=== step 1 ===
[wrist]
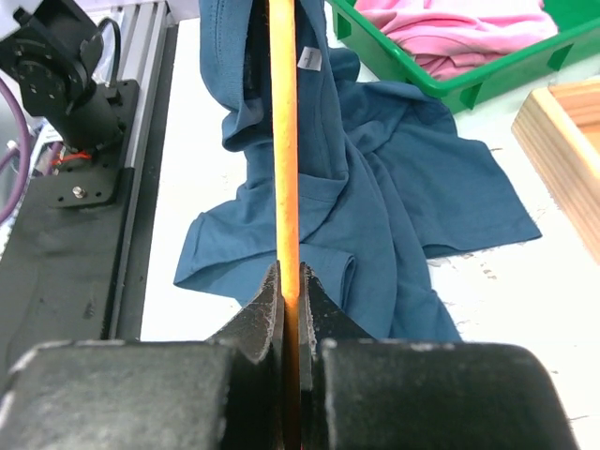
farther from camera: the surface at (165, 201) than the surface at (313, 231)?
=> Yes
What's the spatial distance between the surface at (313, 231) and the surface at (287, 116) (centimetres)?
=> 18.9cm or so.
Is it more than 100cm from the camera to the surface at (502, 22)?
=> No
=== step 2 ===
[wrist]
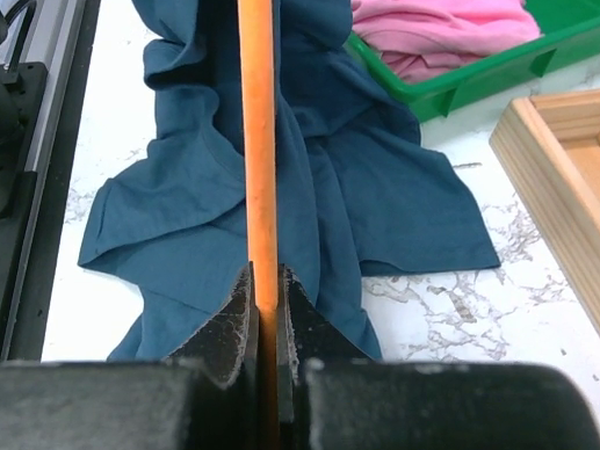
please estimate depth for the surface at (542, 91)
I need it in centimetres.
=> Close to 47.5cm.
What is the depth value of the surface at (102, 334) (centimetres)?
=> Close to 31.4cm.
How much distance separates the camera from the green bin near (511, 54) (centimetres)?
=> Roughly 40.7cm from the viewpoint.
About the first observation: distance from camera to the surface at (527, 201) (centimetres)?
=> The surface at (527, 201) sits about 34.5cm away.
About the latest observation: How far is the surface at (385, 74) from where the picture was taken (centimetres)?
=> Somewhere near 38.4cm.
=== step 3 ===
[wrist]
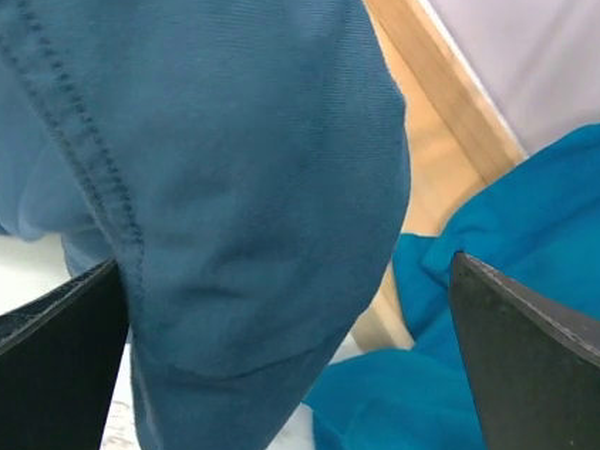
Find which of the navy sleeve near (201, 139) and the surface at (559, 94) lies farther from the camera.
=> the surface at (559, 94)
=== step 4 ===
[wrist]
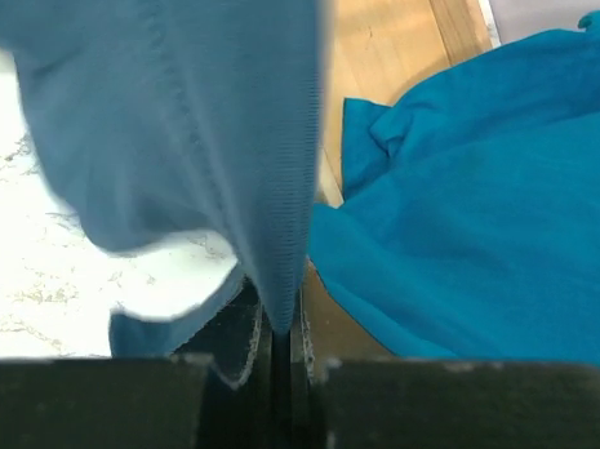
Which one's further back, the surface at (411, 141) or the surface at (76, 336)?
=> Looks like the surface at (411, 141).
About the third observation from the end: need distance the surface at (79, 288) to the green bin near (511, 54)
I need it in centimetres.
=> Around 41.2cm.
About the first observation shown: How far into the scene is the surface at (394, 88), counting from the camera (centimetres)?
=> I'd estimate 36.9cm.
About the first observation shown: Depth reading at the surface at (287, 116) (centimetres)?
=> Estimated at 9.2cm.
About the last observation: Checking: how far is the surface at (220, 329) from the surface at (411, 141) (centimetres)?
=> Roughly 43.4cm in a straight line.
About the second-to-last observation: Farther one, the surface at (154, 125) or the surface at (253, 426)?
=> The surface at (253, 426) lies farther out.
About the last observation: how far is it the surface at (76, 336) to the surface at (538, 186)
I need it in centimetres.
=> Roughly 36.2cm in a straight line.
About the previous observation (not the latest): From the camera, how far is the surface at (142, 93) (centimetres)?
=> Close to 10.9cm.
